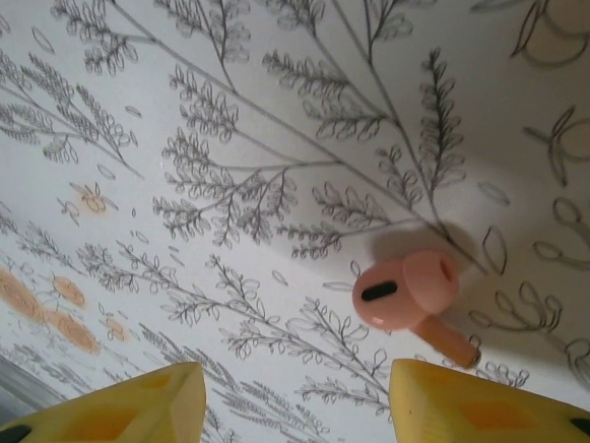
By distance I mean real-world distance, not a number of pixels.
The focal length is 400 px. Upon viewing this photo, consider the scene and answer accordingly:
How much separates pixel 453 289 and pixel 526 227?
18 mm

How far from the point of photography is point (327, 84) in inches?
2.99

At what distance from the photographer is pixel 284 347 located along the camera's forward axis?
0.129 meters

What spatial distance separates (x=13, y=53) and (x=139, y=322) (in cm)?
10.5

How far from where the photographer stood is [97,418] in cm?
7.0

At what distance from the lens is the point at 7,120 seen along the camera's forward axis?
4.94 inches

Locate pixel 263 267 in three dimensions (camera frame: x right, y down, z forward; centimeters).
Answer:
(-0.9, 1.3, 11.2)

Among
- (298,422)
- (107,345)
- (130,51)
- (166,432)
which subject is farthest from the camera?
(107,345)

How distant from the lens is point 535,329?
0.086 metres

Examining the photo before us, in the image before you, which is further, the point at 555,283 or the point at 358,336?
the point at 358,336

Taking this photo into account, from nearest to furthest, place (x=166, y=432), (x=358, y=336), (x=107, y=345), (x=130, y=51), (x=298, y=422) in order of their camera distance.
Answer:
(x=166, y=432) → (x=130, y=51) → (x=358, y=336) → (x=298, y=422) → (x=107, y=345)

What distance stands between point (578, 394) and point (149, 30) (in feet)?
0.415

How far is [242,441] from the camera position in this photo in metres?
0.187

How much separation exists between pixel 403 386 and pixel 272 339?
0.056 m

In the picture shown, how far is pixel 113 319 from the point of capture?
174mm

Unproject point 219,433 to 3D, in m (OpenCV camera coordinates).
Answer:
(-0.037, 0.105, 0.194)

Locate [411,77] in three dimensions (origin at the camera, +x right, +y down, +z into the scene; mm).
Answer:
(20, -25, 69)

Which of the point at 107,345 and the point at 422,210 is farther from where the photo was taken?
the point at 107,345

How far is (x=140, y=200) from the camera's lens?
119mm

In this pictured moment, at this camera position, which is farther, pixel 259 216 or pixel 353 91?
pixel 259 216

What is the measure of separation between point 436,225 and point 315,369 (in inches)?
2.77

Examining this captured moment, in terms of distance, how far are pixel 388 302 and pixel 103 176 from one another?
92mm

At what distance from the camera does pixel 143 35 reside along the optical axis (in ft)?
0.285
